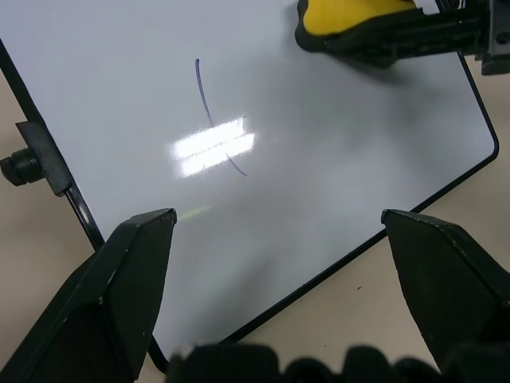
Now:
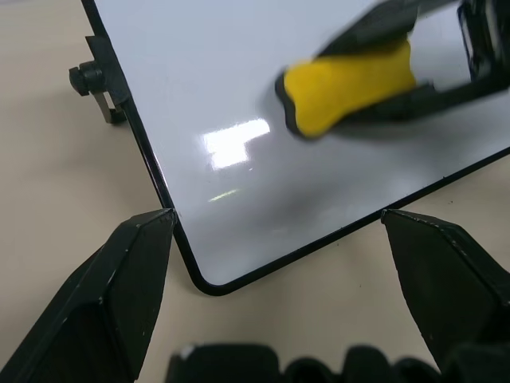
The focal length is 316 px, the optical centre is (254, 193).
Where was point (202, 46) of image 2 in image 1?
[144, 121]
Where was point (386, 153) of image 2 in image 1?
[335, 207]
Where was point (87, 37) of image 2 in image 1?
[17, 124]
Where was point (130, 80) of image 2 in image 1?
[69, 165]
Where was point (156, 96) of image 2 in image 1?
[99, 179]
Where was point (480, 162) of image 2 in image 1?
[424, 203]
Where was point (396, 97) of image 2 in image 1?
moved
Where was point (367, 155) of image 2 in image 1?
[317, 211]
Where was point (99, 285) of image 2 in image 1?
on the gripper
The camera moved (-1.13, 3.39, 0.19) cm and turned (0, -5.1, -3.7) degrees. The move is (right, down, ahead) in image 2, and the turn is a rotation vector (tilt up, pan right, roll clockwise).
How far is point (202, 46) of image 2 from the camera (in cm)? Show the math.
Same point in image 1: (144, 121)
Lens distortion: small
Without the rotation = (144, 121) rotated by (0, 5.1, 3.7) degrees = (179, 117)
Shift in y = 117 − 46 = 71 px
Pixels from centre = 117 − 193 = -76 px
Depth = (focal length × move down − pixels from centre × move ahead) ÷ shift = (316 × 3.39 − (-76) × 0.19) ÷ 71 = (1071.24 − (-14.44)) ÷ 71 = 1085.68 ÷ 71 = 15.3 cm
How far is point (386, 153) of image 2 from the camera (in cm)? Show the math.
Same point in image 1: (335, 207)
Lens distortion: small
Without the rotation = (335, 207) rotated by (0, 5.1, 3.7) degrees = (365, 214)
Shift in y = 214 − 153 = 61 px
Pixels from centre = 214 − 193 = 21 px
Depth = (focal length × move down − pixels from centre × move ahead) ÷ shift = (316 × 3.39 − 21 × 0.19) ÷ 61 = (1071.24 − 3.99) ÷ 61 = 1067.25 ÷ 61 = 17.5 cm
